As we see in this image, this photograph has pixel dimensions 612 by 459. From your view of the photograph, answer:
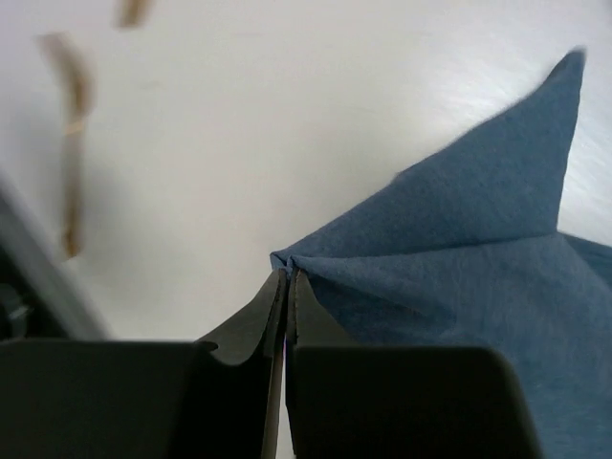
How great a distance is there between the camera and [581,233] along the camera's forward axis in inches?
7.75

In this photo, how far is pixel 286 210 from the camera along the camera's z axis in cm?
26.7

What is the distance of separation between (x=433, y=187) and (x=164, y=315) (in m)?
0.257

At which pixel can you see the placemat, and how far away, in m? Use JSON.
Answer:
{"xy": [459, 258], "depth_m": 0.185}

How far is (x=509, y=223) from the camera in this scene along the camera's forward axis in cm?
18.8

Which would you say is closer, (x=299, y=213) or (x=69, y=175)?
(x=299, y=213)

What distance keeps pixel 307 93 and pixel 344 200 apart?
77 millimetres

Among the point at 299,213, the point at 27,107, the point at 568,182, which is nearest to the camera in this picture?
the point at 568,182

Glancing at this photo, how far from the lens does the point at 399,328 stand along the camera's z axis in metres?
0.186

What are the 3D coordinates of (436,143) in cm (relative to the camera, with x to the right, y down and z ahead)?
(7.7, -5.4, 22.2)

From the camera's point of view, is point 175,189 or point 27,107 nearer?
point 175,189

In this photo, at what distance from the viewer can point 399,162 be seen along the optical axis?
0.760 feet

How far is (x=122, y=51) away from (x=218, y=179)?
0.145 metres

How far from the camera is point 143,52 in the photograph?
305 millimetres

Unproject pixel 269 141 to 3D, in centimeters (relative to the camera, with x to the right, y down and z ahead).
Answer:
(-2.6, -6.7, 26.7)

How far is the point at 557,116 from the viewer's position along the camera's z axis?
19.1cm

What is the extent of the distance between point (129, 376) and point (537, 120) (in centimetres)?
22.2

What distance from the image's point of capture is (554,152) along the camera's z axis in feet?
0.625
